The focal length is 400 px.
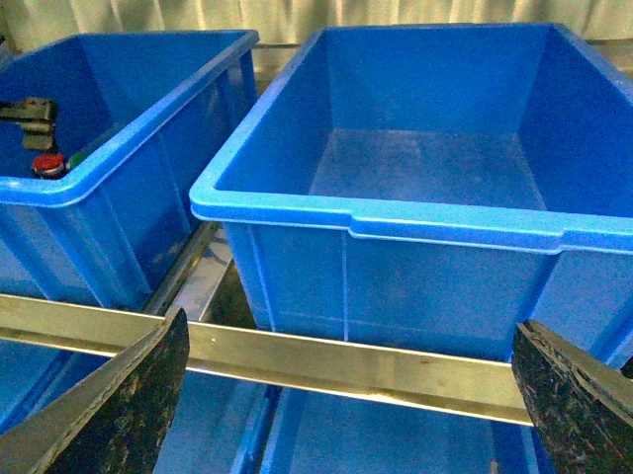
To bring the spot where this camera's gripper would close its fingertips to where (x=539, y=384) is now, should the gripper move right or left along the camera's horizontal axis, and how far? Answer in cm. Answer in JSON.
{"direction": "right", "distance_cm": 4.1}

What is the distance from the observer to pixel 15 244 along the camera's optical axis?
0.359 metres

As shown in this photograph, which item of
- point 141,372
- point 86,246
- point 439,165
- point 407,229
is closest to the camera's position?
point 141,372

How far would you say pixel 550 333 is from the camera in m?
0.089

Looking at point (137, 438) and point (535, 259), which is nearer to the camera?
point (137, 438)

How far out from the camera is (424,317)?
0.321 metres

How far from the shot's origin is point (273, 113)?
1.345ft

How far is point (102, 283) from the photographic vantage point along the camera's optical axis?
15.00 inches

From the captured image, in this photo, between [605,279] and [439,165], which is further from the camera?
[439,165]

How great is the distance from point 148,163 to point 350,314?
0.254 meters

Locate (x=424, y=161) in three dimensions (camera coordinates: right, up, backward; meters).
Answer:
(0.175, 0.126, -0.629)

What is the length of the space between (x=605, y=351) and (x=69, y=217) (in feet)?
1.448

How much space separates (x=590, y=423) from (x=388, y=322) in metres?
0.264

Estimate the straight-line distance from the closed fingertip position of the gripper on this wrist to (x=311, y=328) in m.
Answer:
0.274

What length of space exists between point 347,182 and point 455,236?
37.3 cm

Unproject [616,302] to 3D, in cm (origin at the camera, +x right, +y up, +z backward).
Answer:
(20.4, -4.3, -26.4)

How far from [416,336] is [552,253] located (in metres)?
0.145

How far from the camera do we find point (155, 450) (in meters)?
0.085

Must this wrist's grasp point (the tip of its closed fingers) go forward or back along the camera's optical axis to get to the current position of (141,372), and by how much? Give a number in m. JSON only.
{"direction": "back", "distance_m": 0.023}

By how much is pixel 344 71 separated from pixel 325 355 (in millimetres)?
515

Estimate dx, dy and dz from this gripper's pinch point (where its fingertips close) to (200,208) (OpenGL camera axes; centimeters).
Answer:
(-8.8, 4.4, -17.3)

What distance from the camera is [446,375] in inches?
12.55

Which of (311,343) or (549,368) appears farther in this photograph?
(311,343)

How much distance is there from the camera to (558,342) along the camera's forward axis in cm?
8.5

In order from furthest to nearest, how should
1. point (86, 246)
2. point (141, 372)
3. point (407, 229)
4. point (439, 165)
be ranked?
1. point (439, 165)
2. point (86, 246)
3. point (407, 229)
4. point (141, 372)

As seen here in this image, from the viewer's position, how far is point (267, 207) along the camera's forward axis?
261 mm

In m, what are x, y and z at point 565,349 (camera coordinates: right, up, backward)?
(0.053, -0.023, -0.083)
